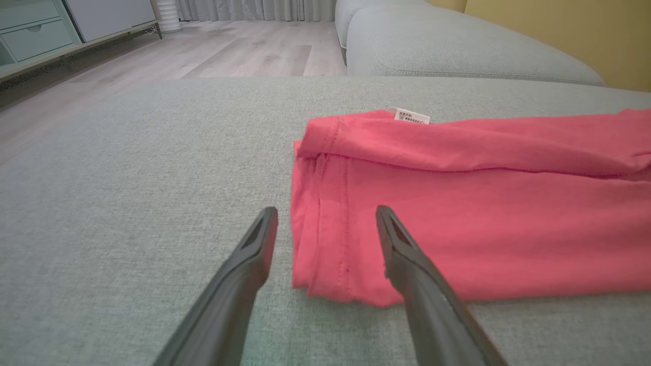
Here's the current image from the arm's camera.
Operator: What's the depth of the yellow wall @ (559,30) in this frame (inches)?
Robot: About 27.7in
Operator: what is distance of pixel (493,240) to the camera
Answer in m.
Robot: About 0.130m
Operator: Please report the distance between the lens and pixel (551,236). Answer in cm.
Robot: About 12.9cm
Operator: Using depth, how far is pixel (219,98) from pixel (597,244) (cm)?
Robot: About 33.9cm
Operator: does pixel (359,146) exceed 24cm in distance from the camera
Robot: No
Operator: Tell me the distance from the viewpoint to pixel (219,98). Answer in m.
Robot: About 0.283m
